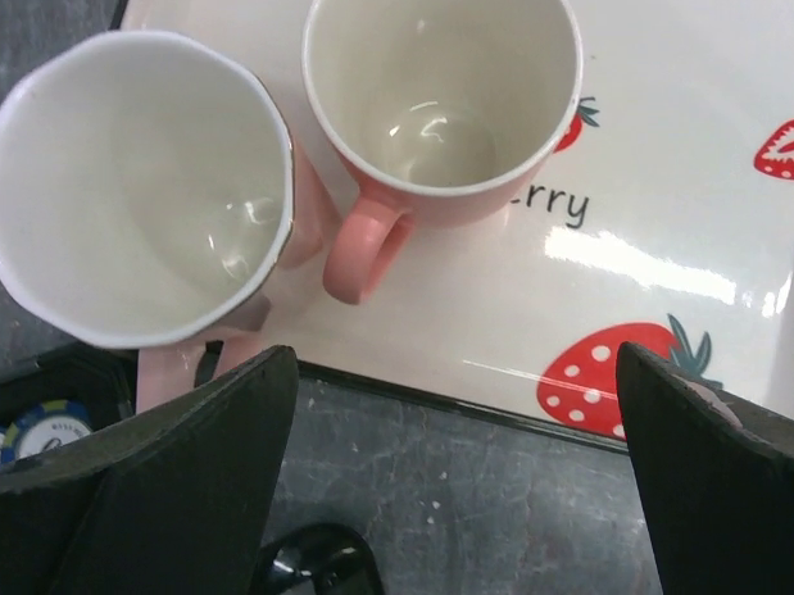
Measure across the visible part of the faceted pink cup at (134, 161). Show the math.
Real span ≈ 8.3 cm
Edges: (134, 32), (134, 348)
Span in the image = 348 - 32 = 316 px
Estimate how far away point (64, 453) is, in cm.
8.1
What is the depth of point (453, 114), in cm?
26.0
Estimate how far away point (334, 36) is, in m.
0.17
